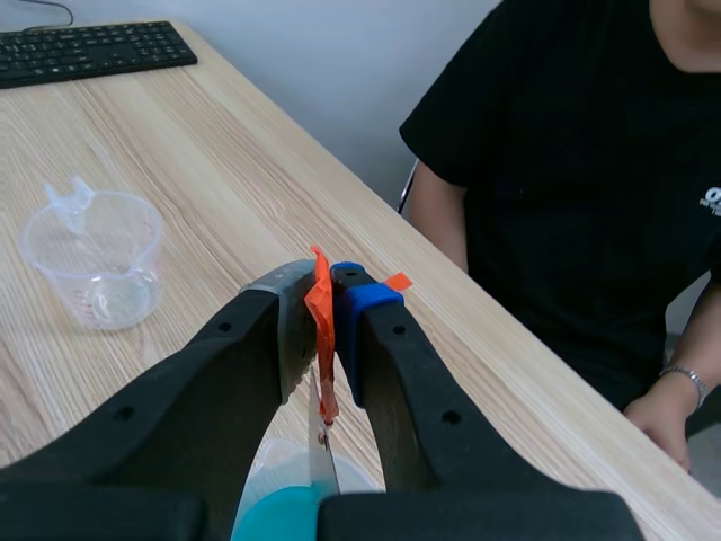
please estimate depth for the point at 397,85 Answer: approx. 834mm
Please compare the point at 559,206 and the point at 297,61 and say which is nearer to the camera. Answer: the point at 559,206
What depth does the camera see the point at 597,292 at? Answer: approx. 587mm
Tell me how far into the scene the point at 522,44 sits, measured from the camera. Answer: approx. 521mm
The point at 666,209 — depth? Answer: approx. 513mm
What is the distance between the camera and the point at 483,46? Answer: approx. 552mm
